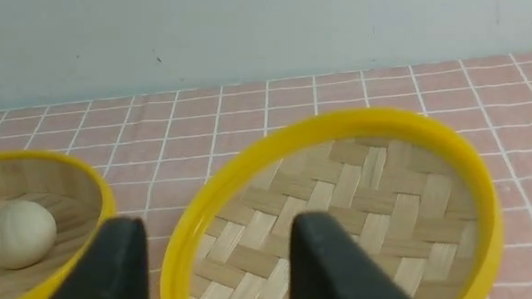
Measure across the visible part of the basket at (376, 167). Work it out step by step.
Real span ≈ 22.4 cm
Edge pixels: (161, 280), (496, 197)
Apparent span = √((496 − 161)² + (280 − 197)²) = 345 px
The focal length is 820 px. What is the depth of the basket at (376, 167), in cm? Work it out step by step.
Distance = focal length × real span ÷ apparent span = 820 × 22.4 ÷ 345 = 53.2 cm
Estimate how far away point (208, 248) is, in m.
0.586
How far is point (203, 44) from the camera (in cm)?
86.9
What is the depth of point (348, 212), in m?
0.567
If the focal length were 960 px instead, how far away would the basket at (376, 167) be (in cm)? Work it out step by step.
Distance = focal length × real span ÷ apparent span = 960 × 22.4 ÷ 345 = 62.3 cm
